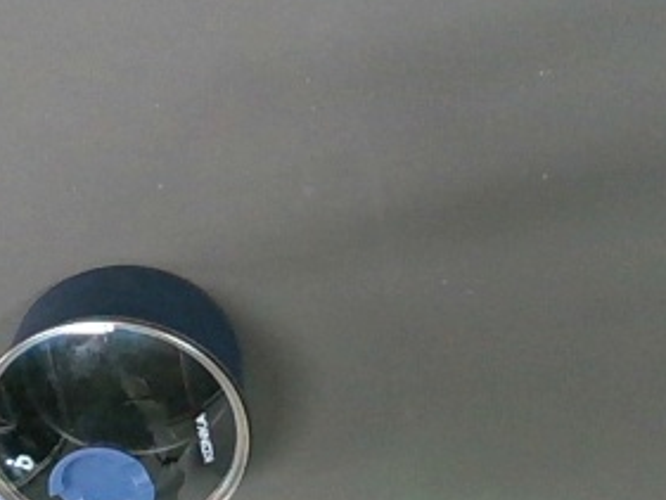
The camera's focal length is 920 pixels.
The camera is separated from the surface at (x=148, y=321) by 52.8 centimeters.
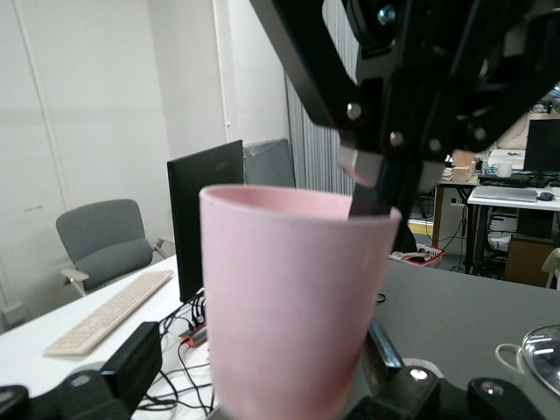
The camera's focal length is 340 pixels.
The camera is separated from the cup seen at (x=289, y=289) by 10.7 centimeters.
